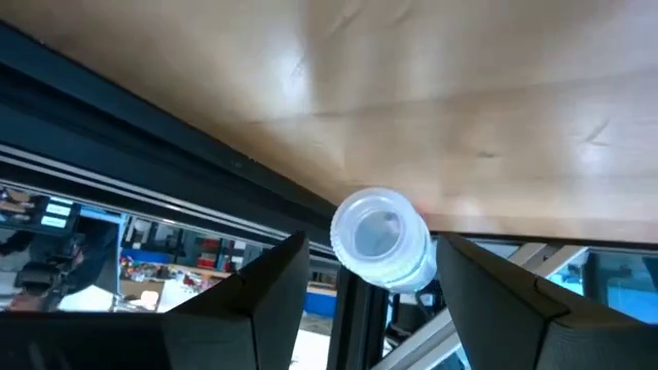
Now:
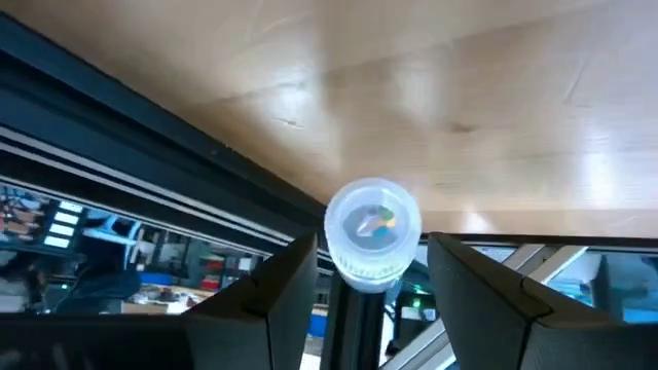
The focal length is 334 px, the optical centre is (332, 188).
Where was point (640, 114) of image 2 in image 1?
[647, 152]
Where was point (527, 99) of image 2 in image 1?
[545, 137]
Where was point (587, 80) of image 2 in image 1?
[602, 126]
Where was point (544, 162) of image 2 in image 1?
[552, 183]
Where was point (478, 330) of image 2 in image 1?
on the gripper
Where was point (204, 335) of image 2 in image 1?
on the gripper
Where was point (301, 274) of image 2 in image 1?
on the gripper
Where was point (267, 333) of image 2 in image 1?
on the gripper
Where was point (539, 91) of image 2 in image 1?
[556, 132]
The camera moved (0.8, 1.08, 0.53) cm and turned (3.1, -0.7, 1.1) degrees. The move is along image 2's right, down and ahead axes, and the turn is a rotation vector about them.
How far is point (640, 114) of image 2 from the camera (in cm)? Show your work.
Match in image 1: (647, 152)
Lens distortion: small
With the camera's turn undone = (647, 152) rotated by (-3.1, 0.7, -1.1) degrees = (653, 164)
Disparity in y = 164 − 114 = 50 px
Pixels from centre = 164 − 188 = -24 px
Depth = (focal length × move down − pixels from centre × move ahead) / disparity = (334 × 1.08 − (-24) × 0.53) / 50 = (360.72 − (-12.72)) / 50 = 373.44 / 50 = 7.5 cm
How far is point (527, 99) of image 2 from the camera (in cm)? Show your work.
Match in image 1: (545, 137)
Lens distortion: small
With the camera's turn undone = (545, 137) rotated by (-3.1, 0.7, -1.1) degrees = (548, 151)
Disparity in y = 151 − 99 = 52 px
Pixels from centre = 151 − 188 = -37 px
Depth = (focal length × move down − pixels from centre × move ahead) / disparity = (334 × 1.08 − (-37) × 0.53) / 52 = (360.72 − (-19.61)) / 52 = 380.33 / 52 = 7.3 cm
